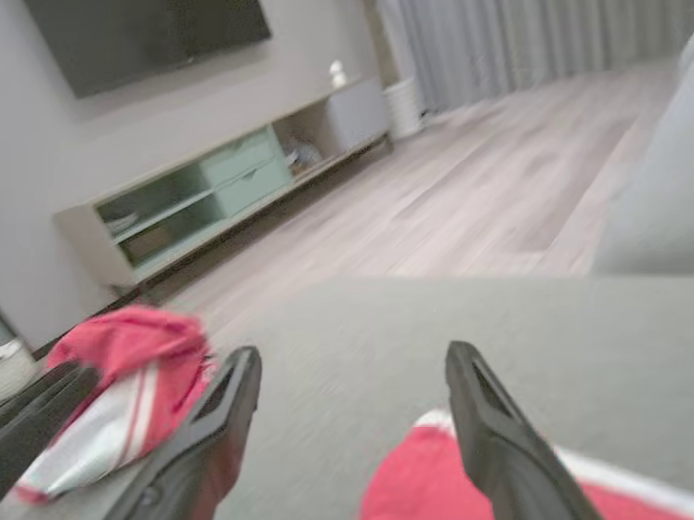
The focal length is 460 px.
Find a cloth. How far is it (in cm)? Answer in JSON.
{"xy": [145, 344], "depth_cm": 41.7}
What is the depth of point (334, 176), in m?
3.051
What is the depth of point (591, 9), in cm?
289.5
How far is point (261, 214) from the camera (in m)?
2.862
